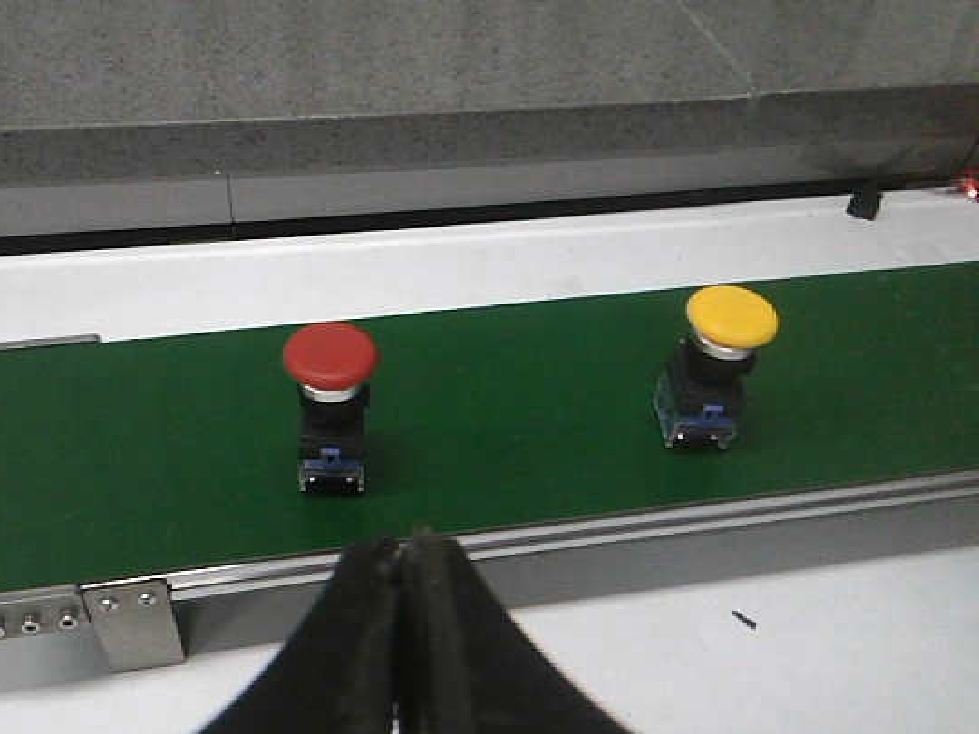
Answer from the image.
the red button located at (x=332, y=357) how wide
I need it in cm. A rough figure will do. Approx. 4 cm.
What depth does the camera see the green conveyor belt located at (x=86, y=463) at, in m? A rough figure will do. Approx. 0.41 m.
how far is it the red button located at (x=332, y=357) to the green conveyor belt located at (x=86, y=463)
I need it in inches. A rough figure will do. Approx. 5 in.
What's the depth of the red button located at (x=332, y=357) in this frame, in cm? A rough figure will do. Approx. 37 cm.
